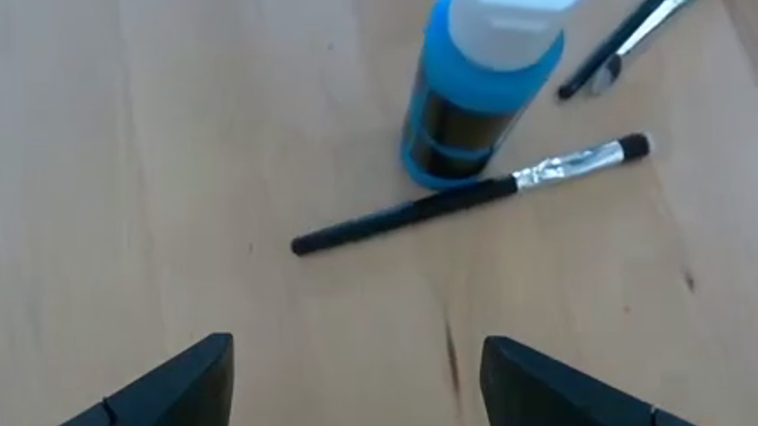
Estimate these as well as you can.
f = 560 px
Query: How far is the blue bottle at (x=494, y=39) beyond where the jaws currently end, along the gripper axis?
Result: around 3.5 cm
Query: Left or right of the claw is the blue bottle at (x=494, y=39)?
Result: right
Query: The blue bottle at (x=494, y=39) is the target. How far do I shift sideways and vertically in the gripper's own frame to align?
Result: 3.1 cm to the right and 5.9 cm up
